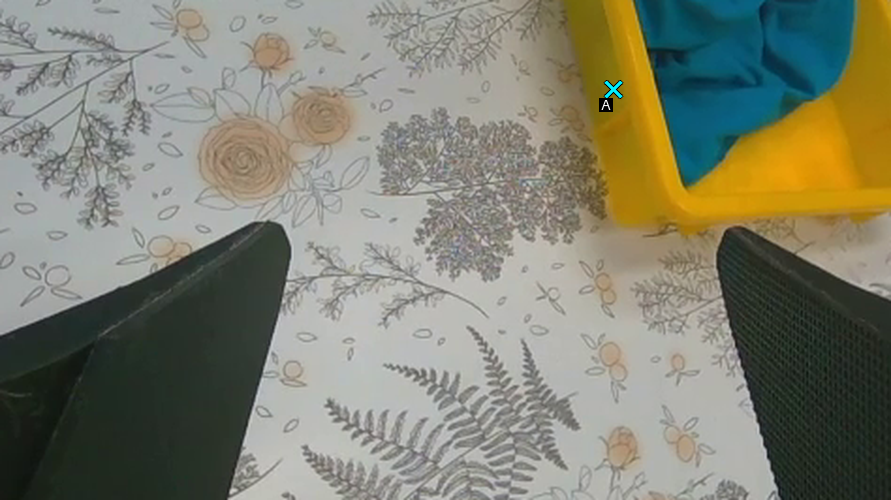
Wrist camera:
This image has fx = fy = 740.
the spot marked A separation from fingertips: 257 mm
